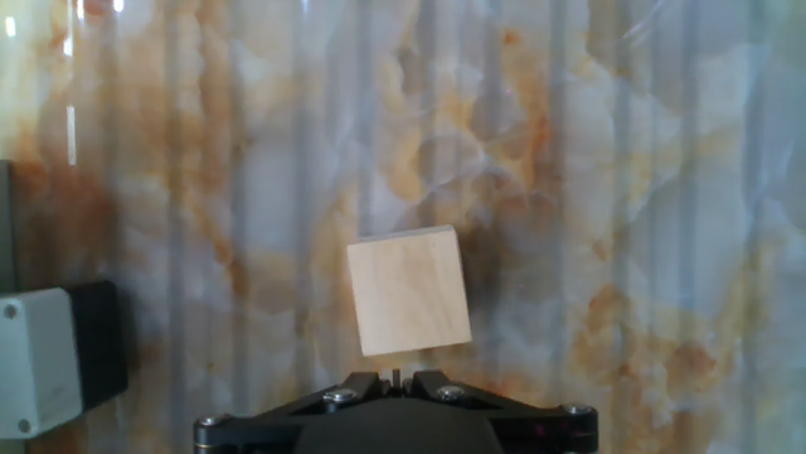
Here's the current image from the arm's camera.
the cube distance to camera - 0.300 m
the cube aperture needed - 0.059 m
